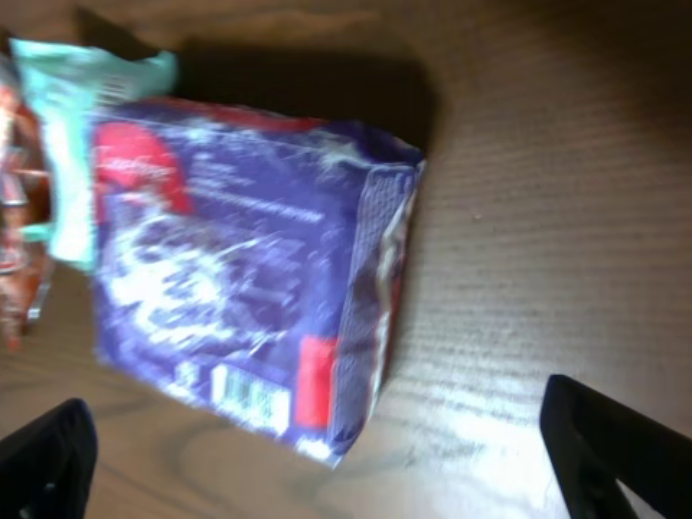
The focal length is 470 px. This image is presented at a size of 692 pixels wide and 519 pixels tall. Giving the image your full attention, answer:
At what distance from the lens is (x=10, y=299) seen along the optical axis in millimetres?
280

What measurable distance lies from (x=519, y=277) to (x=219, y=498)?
0.709 ft

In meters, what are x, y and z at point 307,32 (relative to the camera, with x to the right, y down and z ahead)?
(-0.016, -0.092, 0.188)

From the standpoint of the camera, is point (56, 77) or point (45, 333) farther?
point (45, 333)

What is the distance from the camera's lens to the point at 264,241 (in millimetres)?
150

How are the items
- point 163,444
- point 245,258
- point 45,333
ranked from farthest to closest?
point 45,333 > point 163,444 > point 245,258

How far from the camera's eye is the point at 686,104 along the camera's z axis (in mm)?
151

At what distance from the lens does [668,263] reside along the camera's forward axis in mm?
162

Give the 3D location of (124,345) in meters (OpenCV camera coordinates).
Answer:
(-0.094, 0.036, 0.191)

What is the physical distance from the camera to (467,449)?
205 millimetres

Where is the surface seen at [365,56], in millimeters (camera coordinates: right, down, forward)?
(7, -79, 183)

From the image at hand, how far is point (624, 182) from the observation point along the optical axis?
161 millimetres

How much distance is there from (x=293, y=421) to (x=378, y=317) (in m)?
0.05

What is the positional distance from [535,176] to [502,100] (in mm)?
29

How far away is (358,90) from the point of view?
186 mm

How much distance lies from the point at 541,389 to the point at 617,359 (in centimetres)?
2.9

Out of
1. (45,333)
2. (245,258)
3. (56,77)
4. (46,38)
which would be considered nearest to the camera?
(245,258)

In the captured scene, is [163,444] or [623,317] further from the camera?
[163,444]

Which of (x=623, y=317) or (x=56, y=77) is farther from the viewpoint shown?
(x=56, y=77)

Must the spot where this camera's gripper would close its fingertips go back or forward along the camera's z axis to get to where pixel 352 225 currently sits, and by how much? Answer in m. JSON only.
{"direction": "forward", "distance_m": 0.049}

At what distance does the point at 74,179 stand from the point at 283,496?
0.641ft

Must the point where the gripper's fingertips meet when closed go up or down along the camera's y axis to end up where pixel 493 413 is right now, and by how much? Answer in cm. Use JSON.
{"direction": "down", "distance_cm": 2.8}

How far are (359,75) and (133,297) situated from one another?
0.12 meters

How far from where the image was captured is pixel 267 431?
174 millimetres

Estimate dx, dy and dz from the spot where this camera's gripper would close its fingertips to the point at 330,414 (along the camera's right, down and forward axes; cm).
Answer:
(0.3, 2.0, 7.0)

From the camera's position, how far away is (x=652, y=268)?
0.16m

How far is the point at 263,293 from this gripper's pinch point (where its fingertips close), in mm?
65
